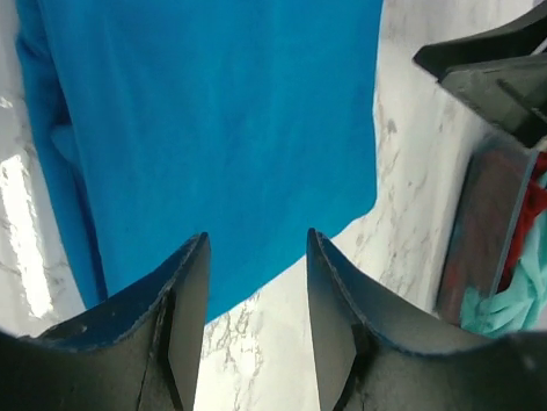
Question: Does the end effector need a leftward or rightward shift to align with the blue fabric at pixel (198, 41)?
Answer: left

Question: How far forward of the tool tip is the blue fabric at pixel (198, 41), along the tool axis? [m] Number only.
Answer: 0.102

